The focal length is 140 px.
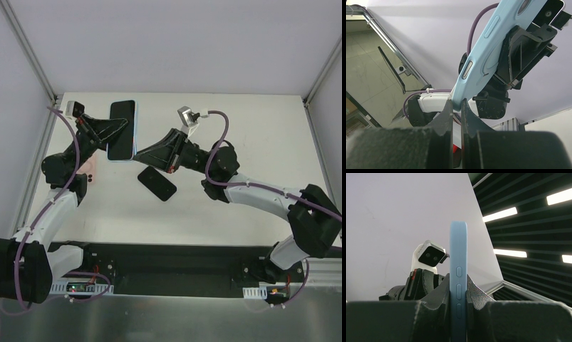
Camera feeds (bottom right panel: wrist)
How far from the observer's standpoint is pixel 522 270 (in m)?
2.86

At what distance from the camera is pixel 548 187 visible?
1.68 metres

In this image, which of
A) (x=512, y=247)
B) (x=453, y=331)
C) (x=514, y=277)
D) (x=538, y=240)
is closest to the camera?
(x=453, y=331)

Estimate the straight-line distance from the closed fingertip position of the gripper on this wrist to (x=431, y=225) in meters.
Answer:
0.74

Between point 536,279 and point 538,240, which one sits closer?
point 538,240

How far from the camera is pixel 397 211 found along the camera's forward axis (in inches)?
30.14

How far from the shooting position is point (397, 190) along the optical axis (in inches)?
29.66

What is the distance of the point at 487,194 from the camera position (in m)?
2.59

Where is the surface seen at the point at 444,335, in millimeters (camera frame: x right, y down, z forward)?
(-8, 41, 73)

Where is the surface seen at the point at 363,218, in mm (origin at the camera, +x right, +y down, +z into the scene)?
(-504, -217, 718)

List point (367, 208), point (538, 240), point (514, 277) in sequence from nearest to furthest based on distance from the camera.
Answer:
point (367, 208)
point (538, 240)
point (514, 277)

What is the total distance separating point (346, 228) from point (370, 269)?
23.5cm

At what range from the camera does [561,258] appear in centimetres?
202.2

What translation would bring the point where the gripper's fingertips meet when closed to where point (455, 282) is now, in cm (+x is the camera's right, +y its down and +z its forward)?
(-0.1, -0.2, -5.7)

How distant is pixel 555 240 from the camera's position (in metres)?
1.95

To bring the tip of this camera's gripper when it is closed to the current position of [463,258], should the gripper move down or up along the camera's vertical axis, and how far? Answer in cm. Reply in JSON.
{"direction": "up", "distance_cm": 1.8}

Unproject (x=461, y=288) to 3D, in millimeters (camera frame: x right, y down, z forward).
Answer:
(1, 19, 92)

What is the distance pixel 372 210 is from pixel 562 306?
891 millimetres

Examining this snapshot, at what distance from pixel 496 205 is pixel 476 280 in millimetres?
2040

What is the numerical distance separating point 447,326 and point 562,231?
2236mm

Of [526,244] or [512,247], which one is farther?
[512,247]

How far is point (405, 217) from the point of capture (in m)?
0.78

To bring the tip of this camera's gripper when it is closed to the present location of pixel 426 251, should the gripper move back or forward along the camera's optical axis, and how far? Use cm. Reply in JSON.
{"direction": "forward", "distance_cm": 11.9}

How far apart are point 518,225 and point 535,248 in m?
0.48

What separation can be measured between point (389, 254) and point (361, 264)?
15.1 centimetres

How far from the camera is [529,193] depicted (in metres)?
1.91

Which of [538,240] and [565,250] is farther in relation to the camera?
[538,240]
